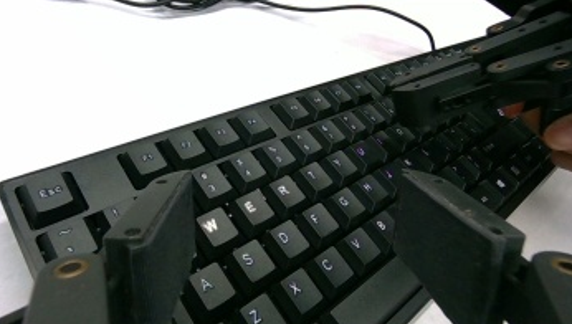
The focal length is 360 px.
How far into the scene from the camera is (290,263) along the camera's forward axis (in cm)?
14.2

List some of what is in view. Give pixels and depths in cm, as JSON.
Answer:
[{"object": "letter keys", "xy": [281, 195], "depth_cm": 16.0}]

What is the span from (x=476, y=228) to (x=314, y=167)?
0.108m

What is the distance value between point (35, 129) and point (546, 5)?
26.8 cm

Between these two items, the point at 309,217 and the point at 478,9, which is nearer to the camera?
the point at 309,217

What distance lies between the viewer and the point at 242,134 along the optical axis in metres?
0.178

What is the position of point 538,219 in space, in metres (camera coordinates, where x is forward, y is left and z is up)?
(0.245, -0.168, -0.038)

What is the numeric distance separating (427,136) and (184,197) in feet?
0.598

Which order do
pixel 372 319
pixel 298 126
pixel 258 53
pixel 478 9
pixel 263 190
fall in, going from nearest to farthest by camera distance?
1. pixel 372 319
2. pixel 263 190
3. pixel 298 126
4. pixel 258 53
5. pixel 478 9

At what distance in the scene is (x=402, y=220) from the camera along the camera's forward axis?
0.099m

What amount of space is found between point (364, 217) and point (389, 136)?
62 mm

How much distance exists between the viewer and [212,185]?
0.492 ft

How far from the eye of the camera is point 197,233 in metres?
0.137

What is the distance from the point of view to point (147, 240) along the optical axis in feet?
0.221

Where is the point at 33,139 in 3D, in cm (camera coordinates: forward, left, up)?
(16.0, 11.7, 1.0)

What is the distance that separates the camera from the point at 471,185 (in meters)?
0.218

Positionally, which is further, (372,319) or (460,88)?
(460,88)

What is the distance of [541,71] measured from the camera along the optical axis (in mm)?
163
